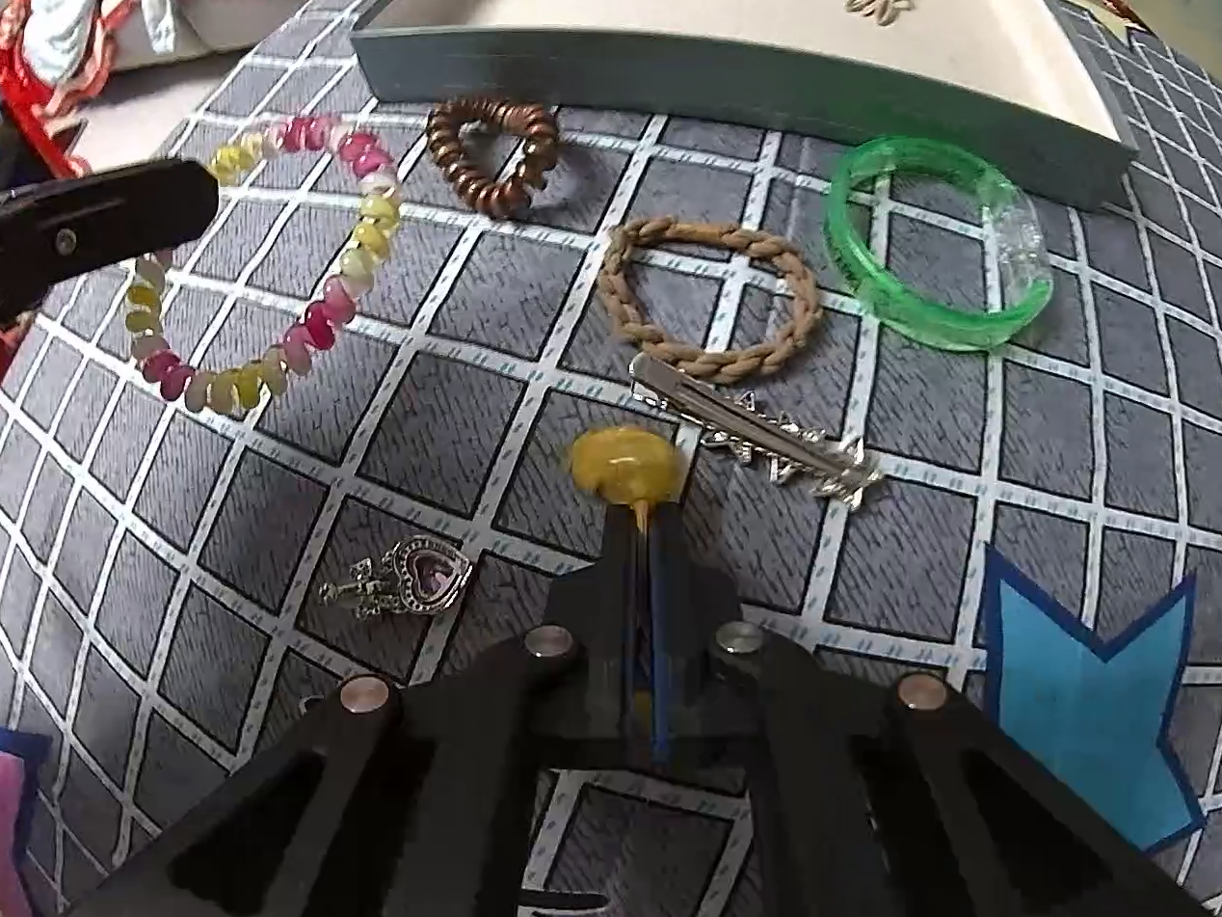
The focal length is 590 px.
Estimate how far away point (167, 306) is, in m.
0.170
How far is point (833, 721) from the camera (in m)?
0.061
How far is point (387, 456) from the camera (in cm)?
14.0
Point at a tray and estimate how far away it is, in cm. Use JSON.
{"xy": [518, 1], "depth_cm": 23.2}
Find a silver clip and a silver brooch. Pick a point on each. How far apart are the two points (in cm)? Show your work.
Silver clip: pixel (733, 423), depth ≈ 13.9 cm
Silver brooch: pixel (422, 576), depth ≈ 12.6 cm
Gap in the image plane ≈ 8.1 cm
Depth gap = 13.9 − 12.6 = 1.3 cm
Distance = √(gap in the image plane² + depth gap²) = √(8.1² + 1.3²) = 8.2 cm
